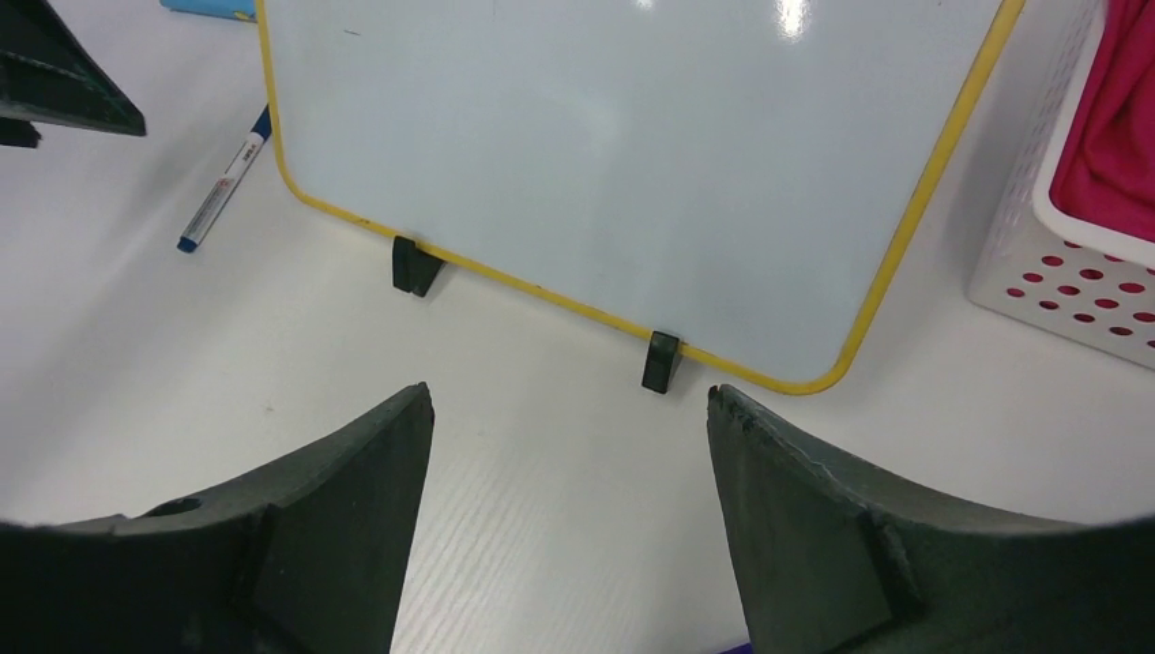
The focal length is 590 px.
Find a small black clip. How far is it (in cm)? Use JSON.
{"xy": [414, 265], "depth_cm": 33.4}
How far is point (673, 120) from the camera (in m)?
0.239
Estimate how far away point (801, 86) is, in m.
0.212
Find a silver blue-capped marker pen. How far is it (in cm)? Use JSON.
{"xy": [226, 184], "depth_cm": 41.3}
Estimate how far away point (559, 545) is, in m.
0.279
